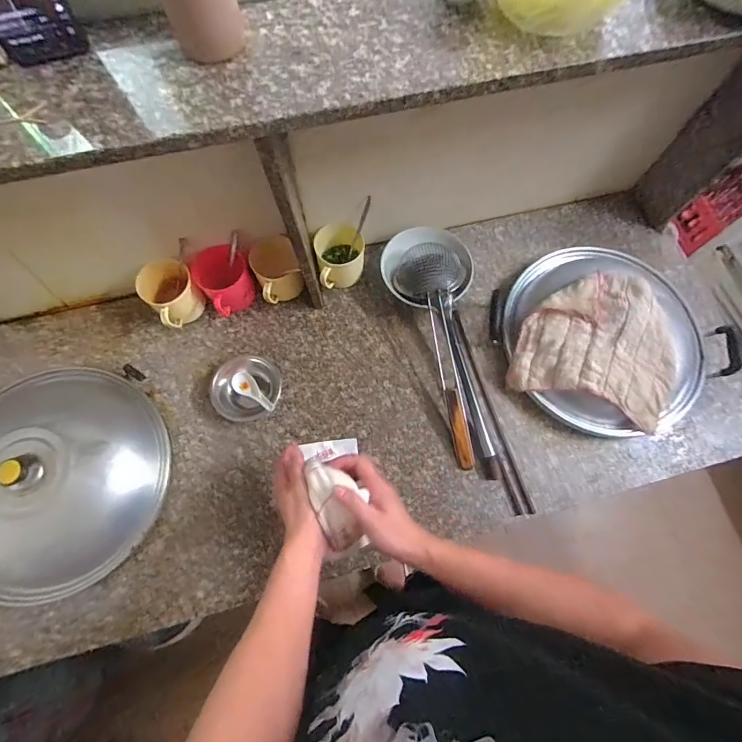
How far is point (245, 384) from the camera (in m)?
0.709
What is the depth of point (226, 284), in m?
0.728
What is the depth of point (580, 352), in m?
0.688
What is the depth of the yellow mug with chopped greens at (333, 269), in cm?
81.0
